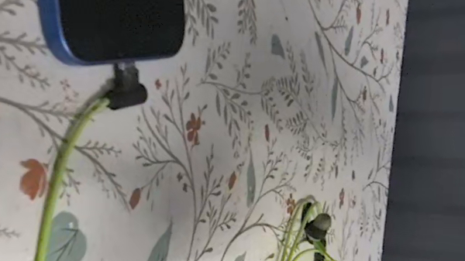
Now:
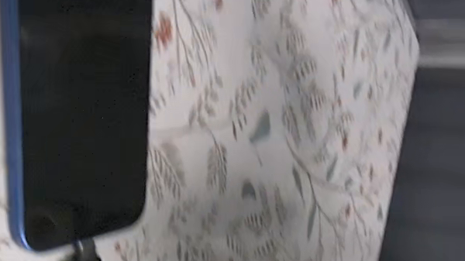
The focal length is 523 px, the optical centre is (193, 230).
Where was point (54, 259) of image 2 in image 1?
[95, 84]
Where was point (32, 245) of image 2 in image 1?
[73, 53]
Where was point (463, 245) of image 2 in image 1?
out of view
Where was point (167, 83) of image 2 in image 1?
out of view
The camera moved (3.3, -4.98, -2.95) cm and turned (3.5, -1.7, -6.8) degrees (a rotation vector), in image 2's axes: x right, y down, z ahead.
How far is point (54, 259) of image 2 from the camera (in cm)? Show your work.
In image 1: (95, 84)
Lens distortion: small, but non-square pixels can throw off triangulation
Depth ≈ 20.9 cm
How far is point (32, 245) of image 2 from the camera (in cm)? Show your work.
In image 1: (73, 53)
Lens distortion: small, but non-square pixels can throw off triangulation
Depth ≈ 19.1 cm
